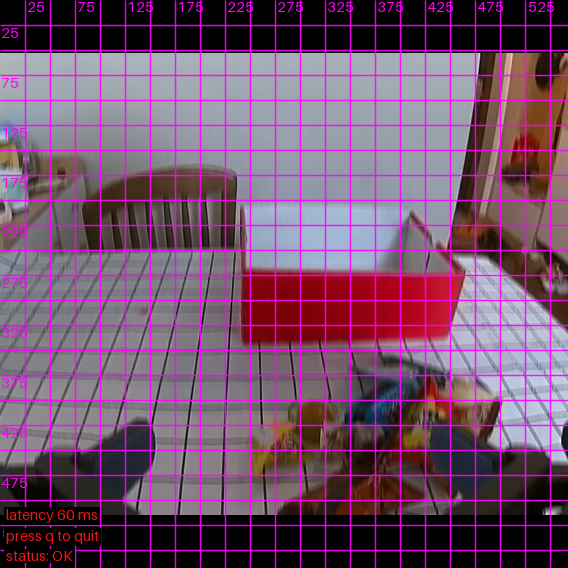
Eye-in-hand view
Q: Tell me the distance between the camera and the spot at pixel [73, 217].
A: roughly 112.3 centimetres
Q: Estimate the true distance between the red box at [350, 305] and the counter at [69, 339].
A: roughly 37.3 centimetres
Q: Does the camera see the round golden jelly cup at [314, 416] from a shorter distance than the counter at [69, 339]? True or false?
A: true
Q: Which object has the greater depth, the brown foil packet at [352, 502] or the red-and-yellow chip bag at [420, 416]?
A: the red-and-yellow chip bag
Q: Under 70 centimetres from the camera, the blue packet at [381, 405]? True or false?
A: true
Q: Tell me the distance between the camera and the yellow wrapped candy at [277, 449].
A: roughly 36.1 centimetres
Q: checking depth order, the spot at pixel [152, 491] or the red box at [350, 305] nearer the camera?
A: the spot at pixel [152, 491]
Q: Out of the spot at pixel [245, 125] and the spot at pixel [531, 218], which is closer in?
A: the spot at pixel [245, 125]
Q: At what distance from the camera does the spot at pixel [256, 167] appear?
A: roughly 134.0 centimetres
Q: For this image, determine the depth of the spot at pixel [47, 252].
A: roughly 94.9 centimetres
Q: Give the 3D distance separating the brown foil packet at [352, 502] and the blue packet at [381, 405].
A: roughly 12.4 centimetres
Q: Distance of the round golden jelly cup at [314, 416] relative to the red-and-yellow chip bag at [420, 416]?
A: roughly 10.3 centimetres
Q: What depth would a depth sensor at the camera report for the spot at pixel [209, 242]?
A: roughly 129.5 centimetres
